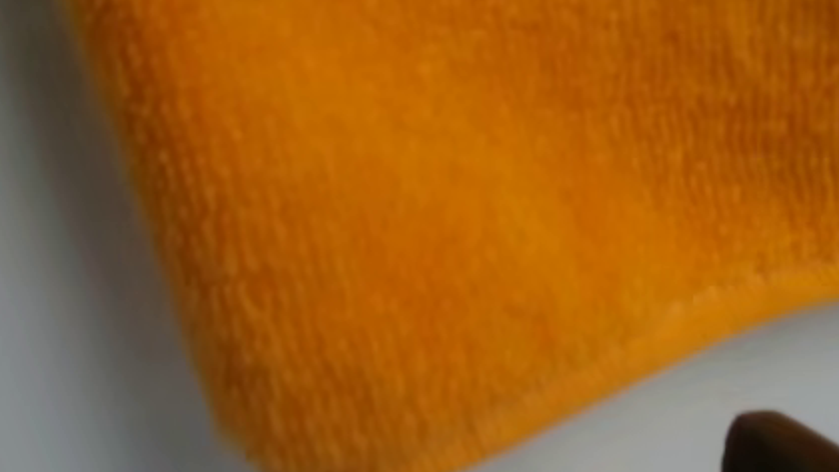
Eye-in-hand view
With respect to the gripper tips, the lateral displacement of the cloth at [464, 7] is 19 mm to the right.
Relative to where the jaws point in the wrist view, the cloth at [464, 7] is 39 mm up.
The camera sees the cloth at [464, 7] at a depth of 120 mm.
